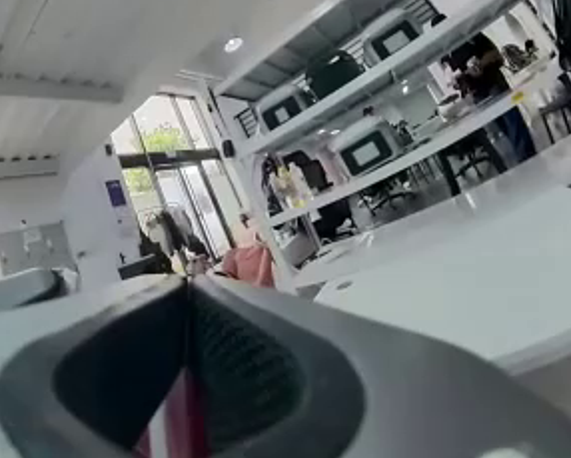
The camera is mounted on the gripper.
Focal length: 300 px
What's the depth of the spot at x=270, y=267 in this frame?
235.6 centimeters
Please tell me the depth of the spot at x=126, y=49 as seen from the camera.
210.7 centimeters
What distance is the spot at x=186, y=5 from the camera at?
195.5 centimeters
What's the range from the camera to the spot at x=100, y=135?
306.1 centimeters
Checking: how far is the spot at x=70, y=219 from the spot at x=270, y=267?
313.5 centimeters
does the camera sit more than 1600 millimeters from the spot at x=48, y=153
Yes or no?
Yes
